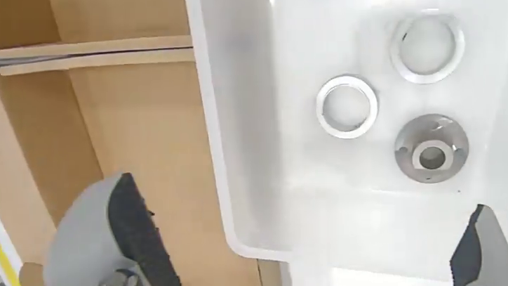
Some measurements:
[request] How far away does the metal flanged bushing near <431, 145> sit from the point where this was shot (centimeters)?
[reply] 24.5
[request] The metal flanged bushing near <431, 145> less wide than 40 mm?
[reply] no
